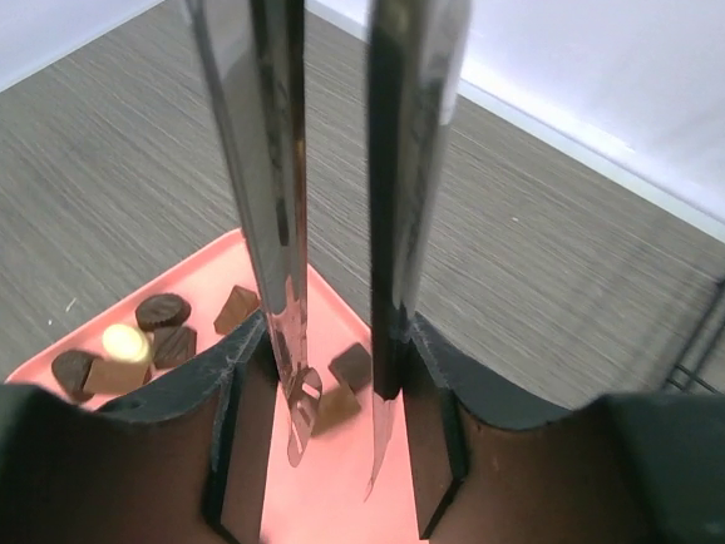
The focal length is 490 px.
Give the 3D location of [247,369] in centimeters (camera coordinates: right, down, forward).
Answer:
(-2.2, 1.9, 9.4)

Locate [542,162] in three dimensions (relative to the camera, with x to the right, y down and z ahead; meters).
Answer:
(0.155, -0.095, 0.426)

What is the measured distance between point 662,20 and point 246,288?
34.8 centimetres

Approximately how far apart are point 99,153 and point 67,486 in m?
0.44

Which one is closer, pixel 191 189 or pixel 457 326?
pixel 457 326

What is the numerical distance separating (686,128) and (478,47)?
189mm

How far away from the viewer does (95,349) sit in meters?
0.33

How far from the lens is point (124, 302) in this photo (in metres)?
0.33

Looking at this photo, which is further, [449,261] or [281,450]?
[449,261]

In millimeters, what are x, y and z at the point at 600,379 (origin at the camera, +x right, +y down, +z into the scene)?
(160, 72, 334)

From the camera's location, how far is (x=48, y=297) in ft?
1.14

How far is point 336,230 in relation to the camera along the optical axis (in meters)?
0.38

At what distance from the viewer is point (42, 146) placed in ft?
1.36

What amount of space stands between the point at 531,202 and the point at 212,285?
0.855 feet

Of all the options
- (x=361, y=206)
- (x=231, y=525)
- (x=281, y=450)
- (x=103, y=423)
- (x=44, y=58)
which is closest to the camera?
(x=103, y=423)

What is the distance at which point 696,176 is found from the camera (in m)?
0.41

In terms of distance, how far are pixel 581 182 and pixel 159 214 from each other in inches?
13.72

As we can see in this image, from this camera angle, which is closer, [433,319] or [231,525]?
[231,525]

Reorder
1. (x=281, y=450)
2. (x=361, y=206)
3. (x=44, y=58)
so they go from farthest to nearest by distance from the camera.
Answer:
(x=44, y=58), (x=361, y=206), (x=281, y=450)

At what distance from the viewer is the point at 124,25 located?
500 mm

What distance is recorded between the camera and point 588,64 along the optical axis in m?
0.40

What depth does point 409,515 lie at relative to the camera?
28.7cm

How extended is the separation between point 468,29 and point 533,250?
0.708 feet
